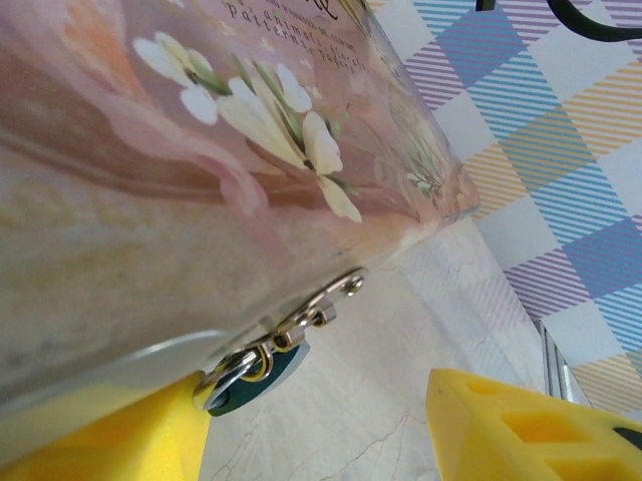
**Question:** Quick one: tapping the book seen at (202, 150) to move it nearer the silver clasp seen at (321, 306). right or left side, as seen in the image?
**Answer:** left

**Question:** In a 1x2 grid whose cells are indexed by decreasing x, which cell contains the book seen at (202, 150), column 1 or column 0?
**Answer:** column 1

